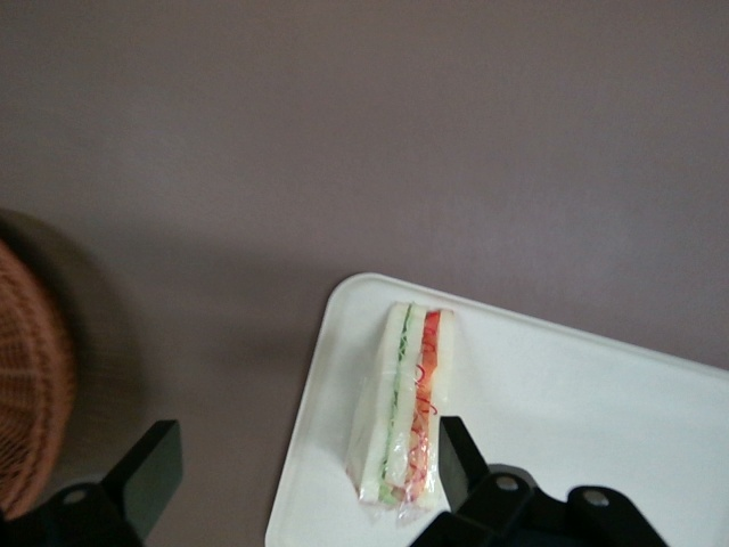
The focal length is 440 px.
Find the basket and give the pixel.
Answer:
(34, 388)

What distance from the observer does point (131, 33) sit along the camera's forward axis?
0.346 meters

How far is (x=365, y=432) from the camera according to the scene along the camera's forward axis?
1.031 ft

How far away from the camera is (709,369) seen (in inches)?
13.66

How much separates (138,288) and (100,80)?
0.168 metres

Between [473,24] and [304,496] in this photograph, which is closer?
[473,24]

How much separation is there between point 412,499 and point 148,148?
324mm

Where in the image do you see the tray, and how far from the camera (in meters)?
(570, 434), 0.353 meters

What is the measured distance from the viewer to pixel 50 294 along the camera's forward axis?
1.189 ft

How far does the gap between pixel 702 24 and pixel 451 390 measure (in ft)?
1.098

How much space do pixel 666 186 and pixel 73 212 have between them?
47.2cm

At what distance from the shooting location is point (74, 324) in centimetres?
36.3

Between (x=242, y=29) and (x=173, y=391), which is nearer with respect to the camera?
(x=242, y=29)

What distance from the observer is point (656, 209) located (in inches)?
13.41

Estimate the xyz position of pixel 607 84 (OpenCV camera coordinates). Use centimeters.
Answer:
(18.4, -14.9, 33.5)

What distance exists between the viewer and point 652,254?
0.343 m

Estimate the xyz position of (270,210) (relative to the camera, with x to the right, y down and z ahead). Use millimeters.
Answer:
(-77, -55, 352)

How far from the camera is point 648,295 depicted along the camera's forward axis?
34.5 cm

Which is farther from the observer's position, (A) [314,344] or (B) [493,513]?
(A) [314,344]
